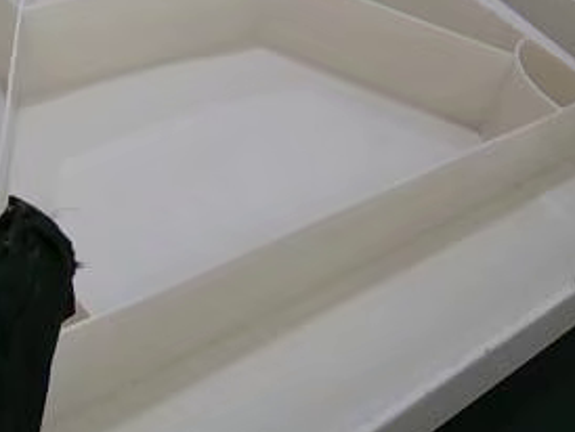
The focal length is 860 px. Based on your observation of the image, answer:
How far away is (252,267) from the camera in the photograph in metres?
0.205

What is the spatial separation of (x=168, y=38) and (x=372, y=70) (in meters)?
0.074

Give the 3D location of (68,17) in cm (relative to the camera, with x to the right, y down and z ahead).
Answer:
(-6.7, -6.0, 25.9)

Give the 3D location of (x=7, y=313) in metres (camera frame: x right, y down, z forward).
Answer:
(-0.027, 0.009, 0.082)

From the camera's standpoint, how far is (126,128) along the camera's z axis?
10.22 inches

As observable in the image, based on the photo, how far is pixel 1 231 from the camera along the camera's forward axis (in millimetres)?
97

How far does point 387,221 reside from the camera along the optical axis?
0.241m

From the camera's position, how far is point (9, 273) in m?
0.087

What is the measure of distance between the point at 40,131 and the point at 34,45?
27mm

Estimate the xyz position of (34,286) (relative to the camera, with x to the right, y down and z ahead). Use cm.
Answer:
(-2.6, 0.7, 9.1)

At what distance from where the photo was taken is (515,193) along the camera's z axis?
29.3 centimetres

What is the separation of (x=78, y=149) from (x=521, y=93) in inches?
5.87

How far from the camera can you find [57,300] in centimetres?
9.9

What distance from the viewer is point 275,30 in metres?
0.309

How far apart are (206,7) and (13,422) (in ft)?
0.752

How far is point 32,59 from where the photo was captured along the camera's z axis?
0.252 metres

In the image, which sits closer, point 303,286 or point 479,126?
point 303,286

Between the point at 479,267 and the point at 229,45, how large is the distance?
0.118 meters

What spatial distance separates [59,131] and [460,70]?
0.139m
